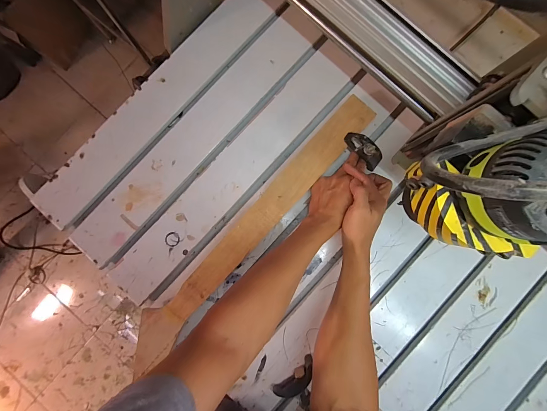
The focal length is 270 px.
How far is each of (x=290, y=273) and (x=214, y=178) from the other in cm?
25.0

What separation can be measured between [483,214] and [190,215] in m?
0.448

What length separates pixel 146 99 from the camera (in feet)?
1.738

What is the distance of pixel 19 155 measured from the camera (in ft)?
4.410

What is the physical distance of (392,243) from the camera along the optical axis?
51.1 centimetres

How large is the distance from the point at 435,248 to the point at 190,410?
18.79 inches

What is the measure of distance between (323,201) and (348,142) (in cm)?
12.6

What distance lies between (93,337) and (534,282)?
1.607 m

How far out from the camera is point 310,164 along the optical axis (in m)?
0.488

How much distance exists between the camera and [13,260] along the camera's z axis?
1.273 metres

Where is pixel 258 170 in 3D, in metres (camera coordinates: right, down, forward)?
(-0.029, -0.068, 0.524)

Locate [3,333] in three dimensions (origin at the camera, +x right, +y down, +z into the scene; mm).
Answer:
(-1254, 591, 1246)

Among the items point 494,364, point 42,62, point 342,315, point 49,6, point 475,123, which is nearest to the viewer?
point 475,123

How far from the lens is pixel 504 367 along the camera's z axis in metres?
0.493

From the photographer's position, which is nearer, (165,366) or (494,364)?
(165,366)

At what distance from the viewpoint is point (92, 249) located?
1.684 ft

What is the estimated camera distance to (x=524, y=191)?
0.093 m

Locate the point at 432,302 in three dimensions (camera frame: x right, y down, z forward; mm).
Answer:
(300, 182, 506)

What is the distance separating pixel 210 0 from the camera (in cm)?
53.0

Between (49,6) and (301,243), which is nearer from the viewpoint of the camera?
(301,243)

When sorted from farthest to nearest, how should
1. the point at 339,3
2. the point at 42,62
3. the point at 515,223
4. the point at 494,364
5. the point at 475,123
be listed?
the point at 42,62 > the point at 494,364 > the point at 339,3 > the point at 475,123 > the point at 515,223

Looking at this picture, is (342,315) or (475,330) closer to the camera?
(342,315)

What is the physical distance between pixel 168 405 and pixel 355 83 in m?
0.579
